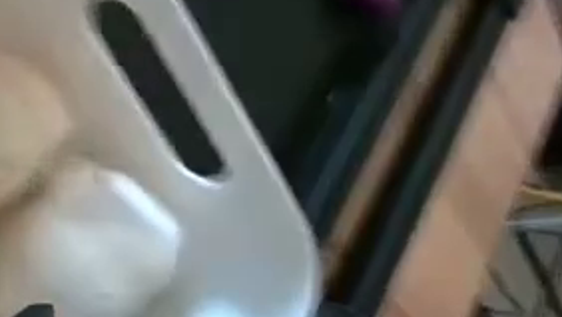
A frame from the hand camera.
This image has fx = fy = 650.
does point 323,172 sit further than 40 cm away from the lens No.
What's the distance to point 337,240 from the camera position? About 30.1 cm.
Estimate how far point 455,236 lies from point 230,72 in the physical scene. About 19.2 cm.
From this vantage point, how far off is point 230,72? About 26.7 cm.
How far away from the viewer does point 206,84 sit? About 15.2 cm.
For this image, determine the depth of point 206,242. About 17.4 cm.
